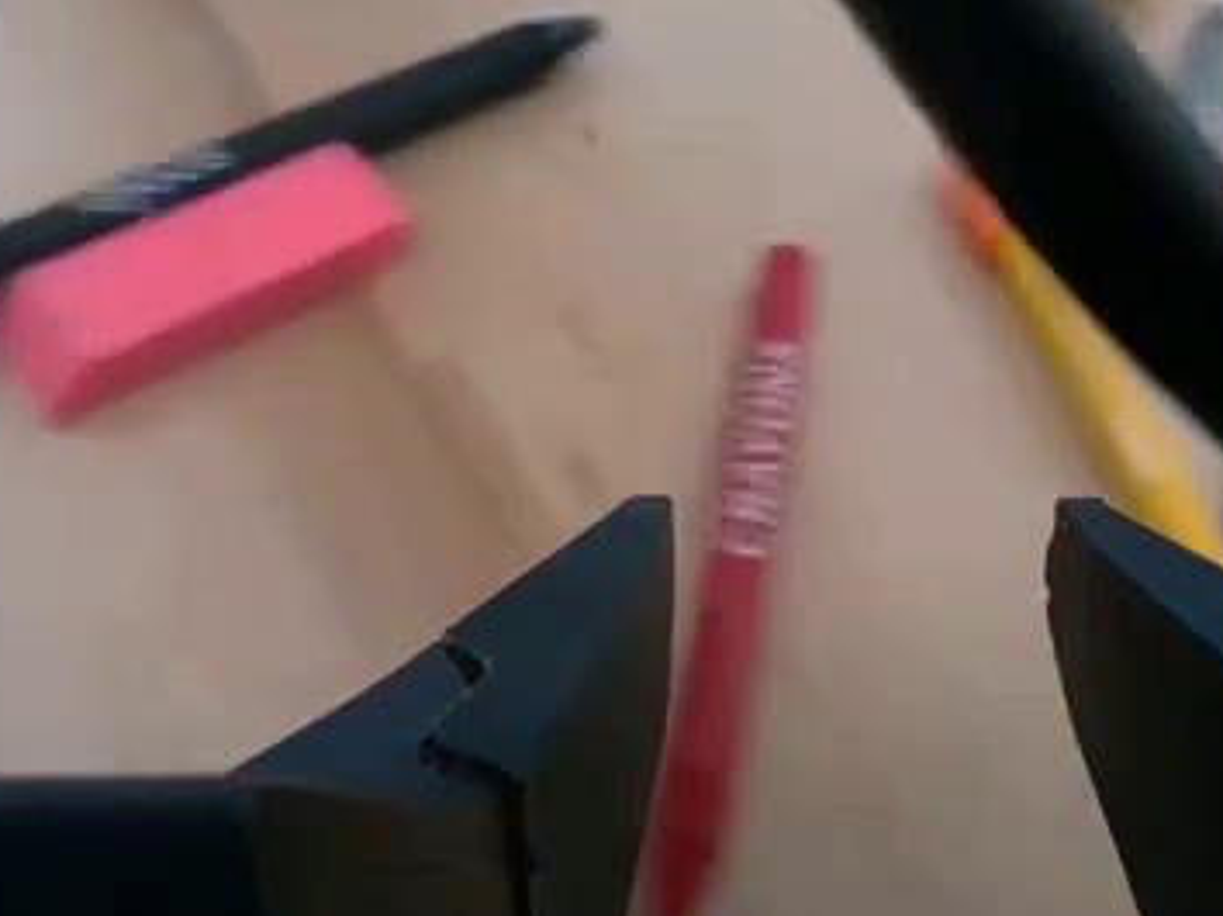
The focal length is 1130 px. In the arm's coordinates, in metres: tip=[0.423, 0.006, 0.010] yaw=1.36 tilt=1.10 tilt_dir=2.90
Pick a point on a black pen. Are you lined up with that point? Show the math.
Black pen: at (84, 205)
Going straight down, the gripper lands at: (855, 643)
Error right in the image: about -0.099 m
Error up in the image: about 0.052 m
Image right, in the arm's axes = (cos(yaw), sin(yaw)) = (cos(1.36), sin(1.36)) = (0.209, 0.978)
Image up, in the arm's axes = (-sin(yaw), cos(yaw)) = (-0.978, 0.209)
Move = error right * image right + error up * image up = -0.099 * (0.209, 0.978) + 0.052 * (-0.978, 0.209) = (-0.072, -0.086) m
Target = tip + move = (0.423, 0.006) + (-0.072, -0.086) = (0.351, -0.080) m
Length of the move = sqrt((-0.072)^2 + (-0.086)^2) = 0.112 m
Lined up (within 0.02 m)? 0.112 >= 0.02, so no
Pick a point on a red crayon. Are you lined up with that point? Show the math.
Red crayon: at (751, 523)
Going straight down, the gripper lands at: (855, 643)
Error right in the image: about -0.011 m
Error up in the image: about 0.014 m
Image right, in the arm's axes = (cos(yaw), sin(yaw)) = (cos(1.36), sin(1.36)) = (0.209, 0.978)
Image up, in the arm's axes = (-sin(yaw), cos(yaw)) = (-0.978, 0.209)
Move = error right * image right + error up * image up = -0.011 * (0.209, 0.978) + 0.014 * (-0.978, 0.209) = (-0.016, -0.008) m
Target = tip + move = (0.423, 0.006) + (-0.016, -0.008) = (0.407, -0.002) m
Length of the move = sqrt((-0.016)^2 + (-0.008)^2) = 0.018 m
Lined up (within 0.02 m)? 0.018 < 0.02, so yes
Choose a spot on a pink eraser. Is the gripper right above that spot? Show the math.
Pink eraser: at (195, 271)
Going straight down, the gripper lands at: (855, 643)
Error right in the image: about -0.083 m
Error up in the image: about 0.044 m
Image right, in the arm's axes = (cos(yaw), sin(yaw)) = (cos(1.36), sin(1.36)) = (0.209, 0.978)
Image up, in the arm's axes = (-sin(yaw), cos(yaw)) = (-0.978, 0.209)
Move = error right * image right + error up * image up = -0.083 * (0.209, 0.978) + 0.044 * (-0.978, 0.209) = (-0.060, -0.072) m
Target = tip + move = (0.423, 0.006) + (-0.060, -0.072) = (0.363, -0.066) m
Length of the move = sqrt((-0.060)^2 + (-0.072)^2) = 0.094 m
Lined up (within 0.02 m)? 0.094 >= 0.02, so no
